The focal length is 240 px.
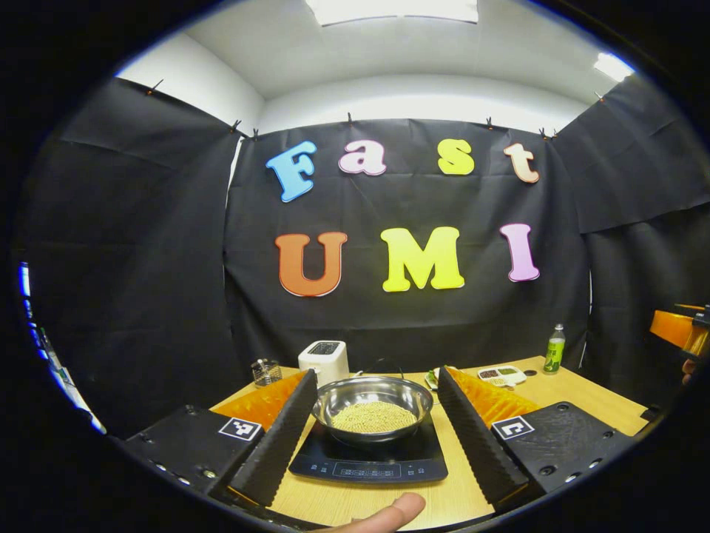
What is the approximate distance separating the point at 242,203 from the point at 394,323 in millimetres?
961

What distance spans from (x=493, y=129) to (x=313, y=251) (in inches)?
51.46

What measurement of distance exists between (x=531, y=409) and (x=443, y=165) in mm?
1198

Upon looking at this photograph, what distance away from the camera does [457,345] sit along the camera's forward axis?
0.878m

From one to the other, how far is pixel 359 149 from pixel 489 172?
2.206 feet

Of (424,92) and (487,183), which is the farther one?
(424,92)

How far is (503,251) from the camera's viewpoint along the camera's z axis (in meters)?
0.884

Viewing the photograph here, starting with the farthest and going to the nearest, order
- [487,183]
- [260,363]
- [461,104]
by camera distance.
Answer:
[461,104] > [487,183] > [260,363]

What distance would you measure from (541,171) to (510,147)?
0.234m

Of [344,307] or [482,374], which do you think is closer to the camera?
[482,374]

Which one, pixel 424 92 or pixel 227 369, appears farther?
pixel 424 92

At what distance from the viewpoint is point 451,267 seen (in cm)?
92.6

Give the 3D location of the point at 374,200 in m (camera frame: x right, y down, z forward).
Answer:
(0.083, -0.338, 1.021)

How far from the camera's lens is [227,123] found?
971mm

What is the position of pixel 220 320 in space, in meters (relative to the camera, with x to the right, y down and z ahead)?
(-0.582, 0.253, 0.875)

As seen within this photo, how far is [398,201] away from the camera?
3.312ft

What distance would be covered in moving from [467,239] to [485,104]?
4.297 ft

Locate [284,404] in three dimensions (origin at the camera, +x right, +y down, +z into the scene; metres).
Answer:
(-0.037, 0.075, 0.093)

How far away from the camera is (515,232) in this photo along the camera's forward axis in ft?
2.878

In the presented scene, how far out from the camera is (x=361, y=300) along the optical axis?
0.953 meters

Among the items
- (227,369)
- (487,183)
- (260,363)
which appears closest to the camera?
(260,363)

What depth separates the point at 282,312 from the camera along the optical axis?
3.112 feet

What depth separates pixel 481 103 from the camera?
1138 millimetres
